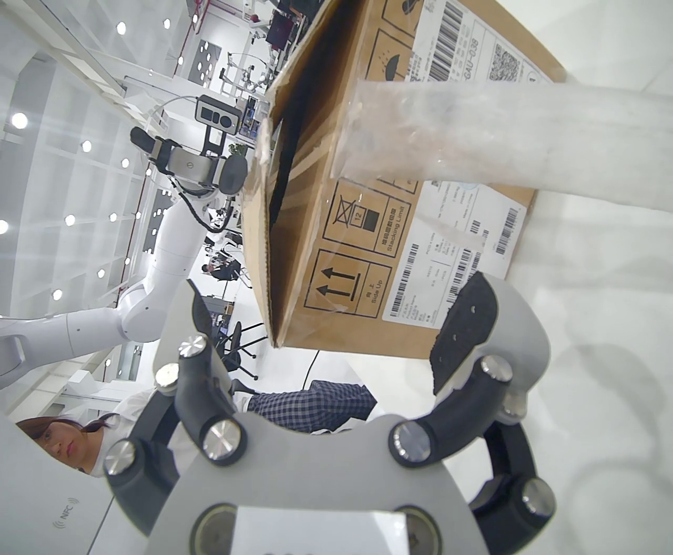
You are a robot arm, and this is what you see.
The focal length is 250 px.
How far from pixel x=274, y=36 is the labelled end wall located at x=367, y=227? 4.933 meters
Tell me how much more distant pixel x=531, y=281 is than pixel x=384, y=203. 0.032 meters
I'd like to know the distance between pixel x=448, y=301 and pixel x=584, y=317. 0.077 meters
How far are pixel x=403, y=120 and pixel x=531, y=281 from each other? 0.144 meters
